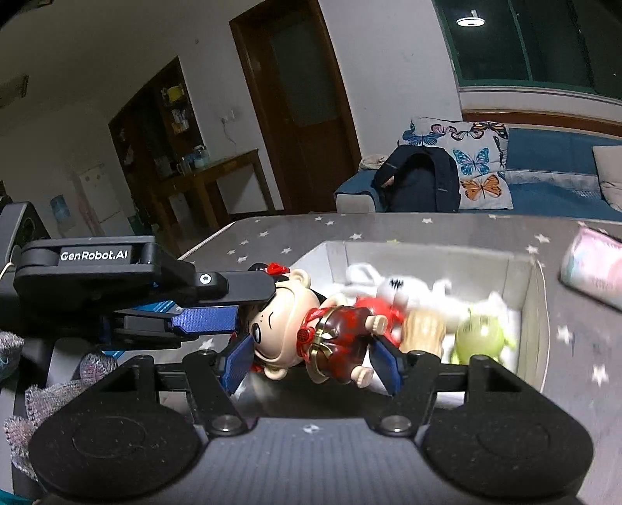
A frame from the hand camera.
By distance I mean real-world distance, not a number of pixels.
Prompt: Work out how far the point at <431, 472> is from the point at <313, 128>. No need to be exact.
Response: 2.6m.

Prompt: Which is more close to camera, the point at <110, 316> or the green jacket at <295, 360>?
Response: The camera can't see the green jacket from here.

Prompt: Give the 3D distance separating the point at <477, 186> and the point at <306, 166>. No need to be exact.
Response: 1.6m.

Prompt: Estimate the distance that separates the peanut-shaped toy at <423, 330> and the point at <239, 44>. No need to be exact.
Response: 2.7m.

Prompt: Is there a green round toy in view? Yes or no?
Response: Yes.

